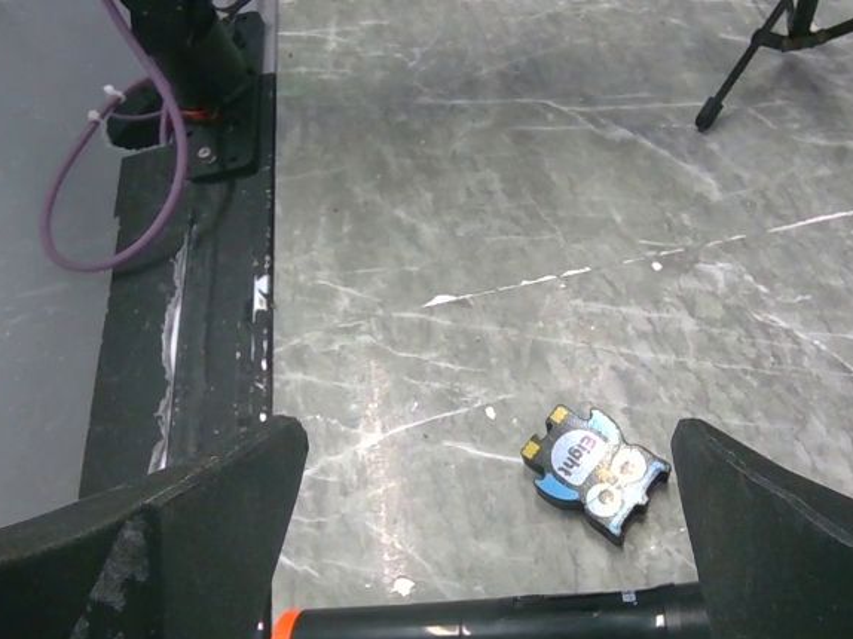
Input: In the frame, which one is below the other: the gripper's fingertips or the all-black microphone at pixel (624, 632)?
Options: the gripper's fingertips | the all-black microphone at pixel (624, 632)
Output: the all-black microphone at pixel (624, 632)
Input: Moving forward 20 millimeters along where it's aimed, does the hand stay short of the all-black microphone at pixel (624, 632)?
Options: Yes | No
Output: No
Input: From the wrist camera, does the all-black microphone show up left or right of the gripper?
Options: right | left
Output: right
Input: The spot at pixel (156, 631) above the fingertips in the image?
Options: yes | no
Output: no
